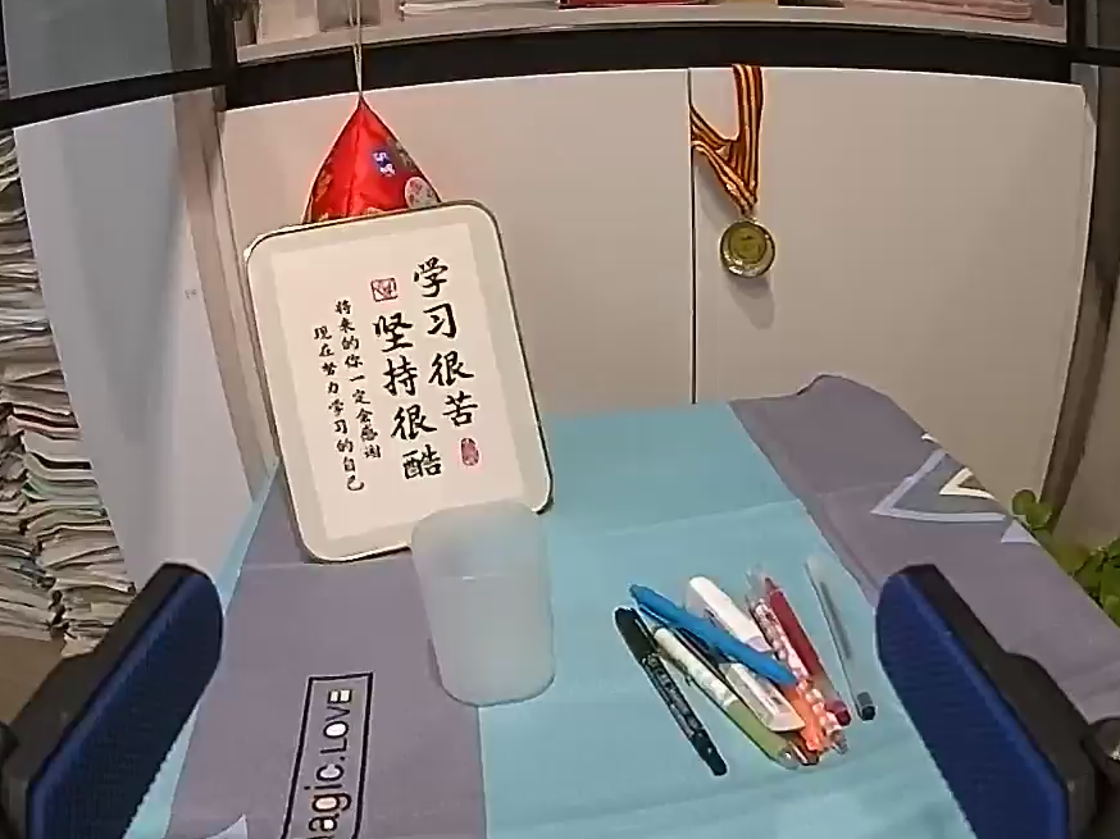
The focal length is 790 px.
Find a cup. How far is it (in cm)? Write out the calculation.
Location: (486, 607)
Opposite edges: (426, 616), (551, 593)
Apparent span = √((551 − 426)² + (616 − 593)²) = 127 px
True span ≈ 6.6 cm
Distance = focal length × true span ÷ apparent span = 790 × 6.6 ÷ 127 = 41.1 cm
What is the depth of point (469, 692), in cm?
40.1
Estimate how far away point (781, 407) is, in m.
0.721
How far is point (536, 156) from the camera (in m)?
0.817
